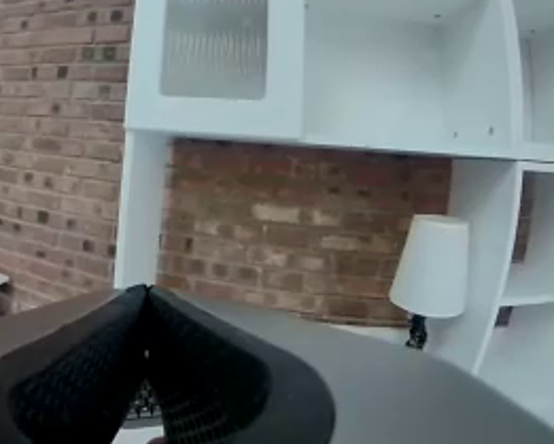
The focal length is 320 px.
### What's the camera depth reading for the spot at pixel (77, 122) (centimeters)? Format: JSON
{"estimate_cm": 77.7}

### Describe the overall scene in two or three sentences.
A white shelving unit with a glass-fronted cabinet door stands against a reddish-brown brick wall. A lamp with a white shade and a dark base is on the right, and a smooth grey surface and black gripper fingers fill the foreground.

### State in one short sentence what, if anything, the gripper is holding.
The gripper doesn't appear to be holding anything.

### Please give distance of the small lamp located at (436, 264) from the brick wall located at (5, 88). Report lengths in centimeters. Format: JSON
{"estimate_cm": 127.7}

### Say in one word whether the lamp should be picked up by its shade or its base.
Base

